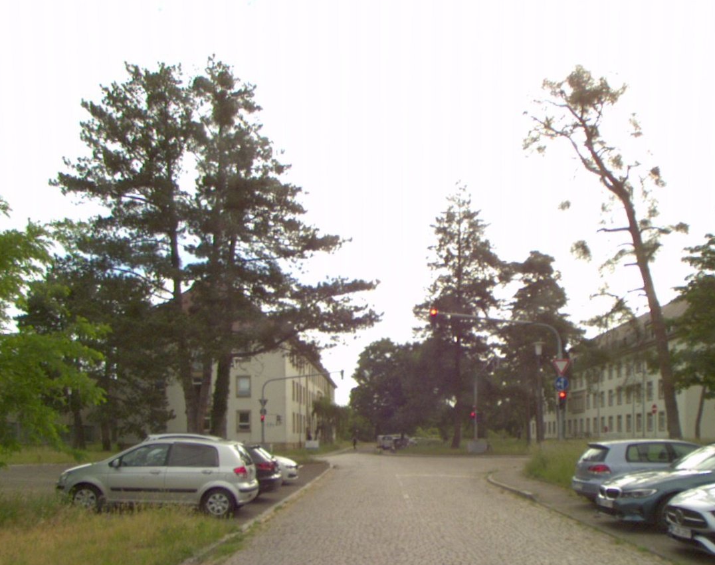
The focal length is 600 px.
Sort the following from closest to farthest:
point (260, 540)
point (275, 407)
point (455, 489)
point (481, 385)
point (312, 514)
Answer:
point (260, 540), point (312, 514), point (455, 489), point (481, 385), point (275, 407)

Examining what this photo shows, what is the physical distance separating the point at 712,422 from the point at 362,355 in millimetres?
38392

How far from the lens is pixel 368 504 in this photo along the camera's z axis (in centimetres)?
1375

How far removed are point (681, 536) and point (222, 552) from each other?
247 inches

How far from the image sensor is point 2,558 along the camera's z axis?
7.46 meters

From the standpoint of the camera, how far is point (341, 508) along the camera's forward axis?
43.9ft

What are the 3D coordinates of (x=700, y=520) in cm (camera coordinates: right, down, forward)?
(418, 281, 666)

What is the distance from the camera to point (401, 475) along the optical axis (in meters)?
23.7

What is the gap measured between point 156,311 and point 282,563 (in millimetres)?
26136

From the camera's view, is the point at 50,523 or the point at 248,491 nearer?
the point at 50,523

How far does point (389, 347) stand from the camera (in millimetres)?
69529

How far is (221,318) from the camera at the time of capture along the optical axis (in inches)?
1177

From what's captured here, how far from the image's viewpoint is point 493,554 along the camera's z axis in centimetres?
776

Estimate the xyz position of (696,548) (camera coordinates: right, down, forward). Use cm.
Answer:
(419, 317, 668)

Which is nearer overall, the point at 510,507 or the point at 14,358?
the point at 14,358

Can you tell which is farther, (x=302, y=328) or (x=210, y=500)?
(x=302, y=328)

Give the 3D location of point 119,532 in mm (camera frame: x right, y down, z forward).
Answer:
(-3380, 3479, 8171)

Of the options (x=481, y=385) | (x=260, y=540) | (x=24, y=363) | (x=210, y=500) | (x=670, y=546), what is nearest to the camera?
(x=670, y=546)

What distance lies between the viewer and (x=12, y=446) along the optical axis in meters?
10.9

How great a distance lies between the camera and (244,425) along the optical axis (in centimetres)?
6220

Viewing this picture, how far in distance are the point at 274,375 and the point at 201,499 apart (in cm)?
5012

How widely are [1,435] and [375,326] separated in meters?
22.5

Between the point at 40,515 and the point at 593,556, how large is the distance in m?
8.78
